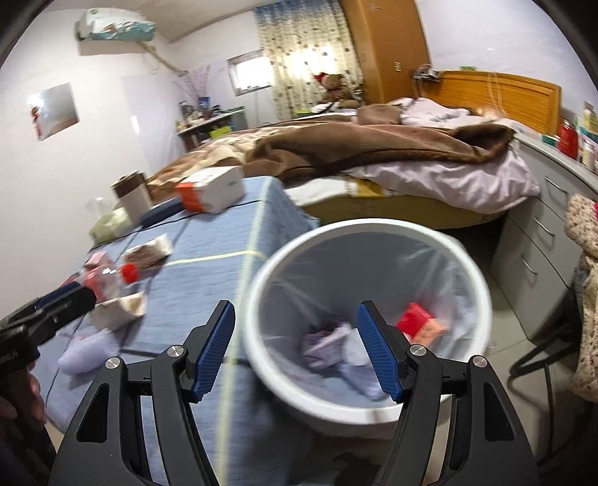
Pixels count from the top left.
Input: How far back is the red box at pixel (419, 323) relative to the white bin at pixel (471, 262), as seen by the camera, in cm? Format: JSON
Output: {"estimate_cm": 5.5}
Input: Judging from the image, how far is the red box at pixel (419, 323) from the white bin at pixel (471, 262), in cm? Format: JSON
Output: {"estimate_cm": 10.0}
Input: How far apart are the point at (148, 401) and the red-capped bottle at pixel (108, 279) in real space, point to point, in cm? Format: JSON
Output: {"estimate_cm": 22.1}
Input: Give an estimate of the distance between the point at (439, 151) and the point at (452, 259). In cm, please. Format: JSON
Output: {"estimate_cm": 51.2}
Input: Need the closer of the point at (148, 401) and the point at (212, 437) to the camera. Format: JSON
Output: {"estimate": "point at (212, 437)"}
Input: What's the camera depth reading for the red-capped bottle at pixel (108, 279), in cm? Format: JSON
Output: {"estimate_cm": 27.5}
Input: Report the depth value at the point at (305, 86). In cm, please. Format: JSON
Output: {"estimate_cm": 213.8}
